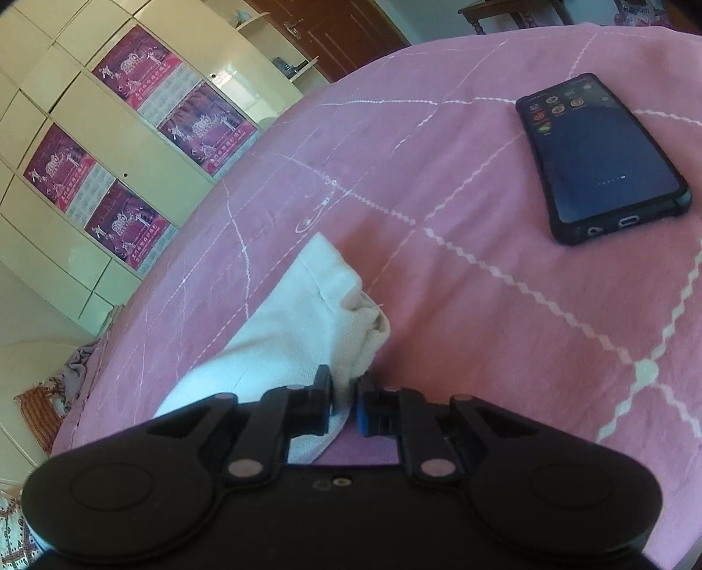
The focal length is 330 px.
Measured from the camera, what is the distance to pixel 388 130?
1.111ft

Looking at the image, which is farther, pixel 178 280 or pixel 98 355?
pixel 98 355

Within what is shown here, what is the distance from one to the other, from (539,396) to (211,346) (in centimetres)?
31.8

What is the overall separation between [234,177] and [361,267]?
872 millimetres

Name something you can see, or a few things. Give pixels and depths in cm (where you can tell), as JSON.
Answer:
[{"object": "smartphone", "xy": [601, 158], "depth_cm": 11.7}, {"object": "leg hem", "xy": [338, 298]}]

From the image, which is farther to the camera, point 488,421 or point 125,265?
point 125,265

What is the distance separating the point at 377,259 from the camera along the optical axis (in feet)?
0.67

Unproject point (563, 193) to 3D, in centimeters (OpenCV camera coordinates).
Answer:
(10.7, -5.1, 12.8)

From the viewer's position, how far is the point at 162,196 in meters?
1.65

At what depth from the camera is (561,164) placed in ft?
0.45

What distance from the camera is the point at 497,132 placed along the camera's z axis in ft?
0.66

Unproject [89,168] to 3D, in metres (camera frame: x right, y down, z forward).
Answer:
(-1.508, -0.765, 1.363)

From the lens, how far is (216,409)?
8.0 centimetres

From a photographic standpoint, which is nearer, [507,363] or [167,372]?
[507,363]

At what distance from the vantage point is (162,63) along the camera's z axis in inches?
50.60

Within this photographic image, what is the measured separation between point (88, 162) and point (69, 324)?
1077mm

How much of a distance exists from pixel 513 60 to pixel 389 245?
27.3 cm

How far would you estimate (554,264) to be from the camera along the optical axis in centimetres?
12.0
